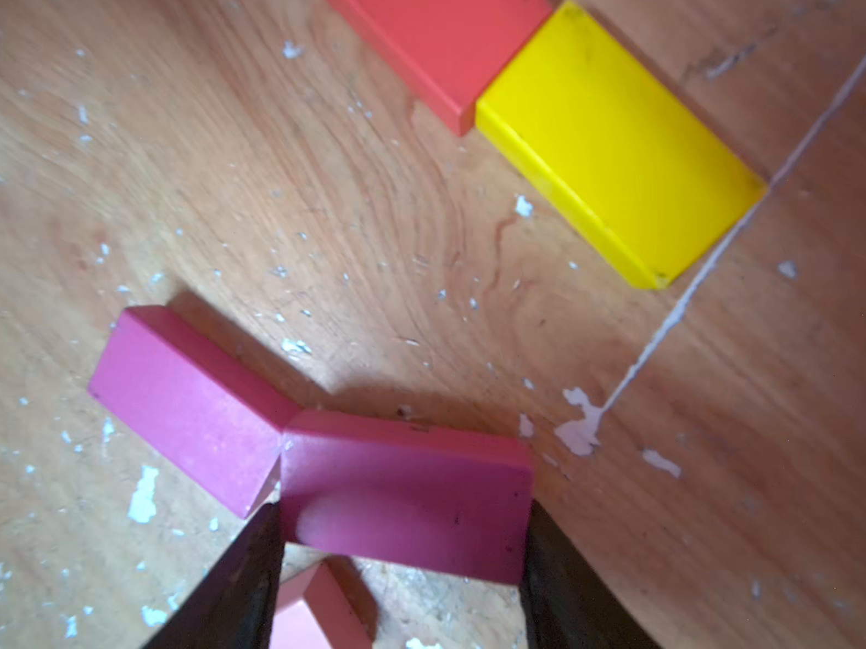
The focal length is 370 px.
distance from camera to the yellow block located at (599, 135)?
A: 8.4 cm B: 4.5 cm C: 15.4 cm D: 28.5 cm
A: 8.4 cm

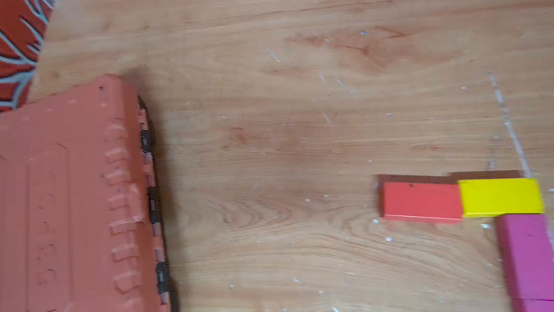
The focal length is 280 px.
distance from camera to the yellow rectangular block located at (509, 195)?
A: 22.8 cm B: 13.3 cm C: 4.6 cm D: 7.8 cm
A: 22.8 cm

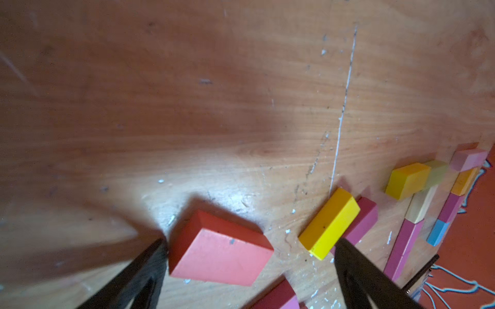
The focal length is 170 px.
distance from camera to the blue block located at (435, 237)?
A: 300.2 cm B: 74.6 cm C: 37.2 cm D: 149.6 cm
C: 37.2 cm

